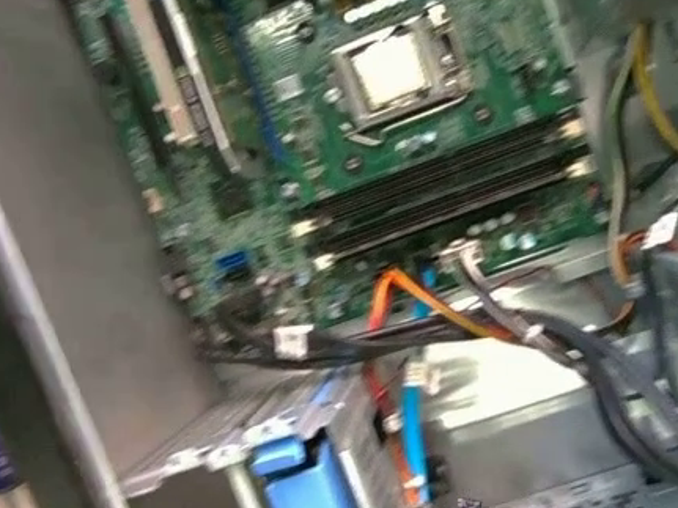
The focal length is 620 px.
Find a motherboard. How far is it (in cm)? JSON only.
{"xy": [339, 92], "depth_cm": 33.6}
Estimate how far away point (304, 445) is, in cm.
22.5
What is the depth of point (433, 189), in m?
0.34
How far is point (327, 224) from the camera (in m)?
0.34
